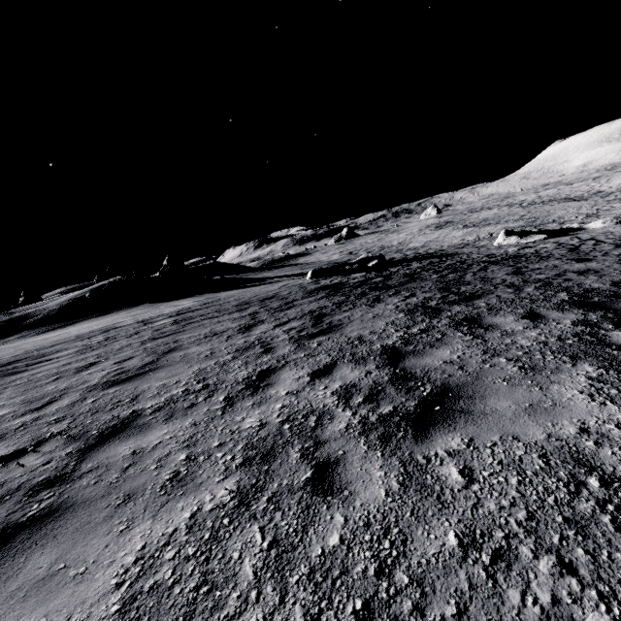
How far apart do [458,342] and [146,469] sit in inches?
185

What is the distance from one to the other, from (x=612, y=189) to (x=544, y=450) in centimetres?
6501

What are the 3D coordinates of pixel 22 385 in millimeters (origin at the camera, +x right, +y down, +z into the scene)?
(-6924, 1810, 7473)

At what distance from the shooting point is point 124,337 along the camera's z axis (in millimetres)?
11828

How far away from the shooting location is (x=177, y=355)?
7477 mm

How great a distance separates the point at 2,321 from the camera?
24594 millimetres

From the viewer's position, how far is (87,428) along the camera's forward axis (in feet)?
14.4

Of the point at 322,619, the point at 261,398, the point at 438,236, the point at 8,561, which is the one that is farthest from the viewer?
the point at 438,236

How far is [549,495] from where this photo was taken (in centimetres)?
207

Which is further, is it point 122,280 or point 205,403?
point 122,280

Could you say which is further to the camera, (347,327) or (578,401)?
(347,327)

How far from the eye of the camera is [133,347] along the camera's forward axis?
368 inches

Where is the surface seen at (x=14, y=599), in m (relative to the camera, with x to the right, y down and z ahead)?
(-1.93, 1.88, 2.03)

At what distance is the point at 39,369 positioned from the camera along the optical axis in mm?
9117

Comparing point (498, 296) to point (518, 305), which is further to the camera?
point (498, 296)

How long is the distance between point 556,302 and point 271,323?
22.6 feet

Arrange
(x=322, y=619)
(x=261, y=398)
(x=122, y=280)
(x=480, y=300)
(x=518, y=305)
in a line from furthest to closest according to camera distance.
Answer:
(x=122, y=280), (x=480, y=300), (x=518, y=305), (x=261, y=398), (x=322, y=619)

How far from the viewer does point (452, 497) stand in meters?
2.19

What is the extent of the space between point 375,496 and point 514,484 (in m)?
0.98

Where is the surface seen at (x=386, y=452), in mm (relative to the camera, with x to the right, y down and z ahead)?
(682, 1272, 2779)

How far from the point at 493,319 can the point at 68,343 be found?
15584 millimetres

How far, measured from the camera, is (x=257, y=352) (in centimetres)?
654

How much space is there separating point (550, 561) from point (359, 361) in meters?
3.45
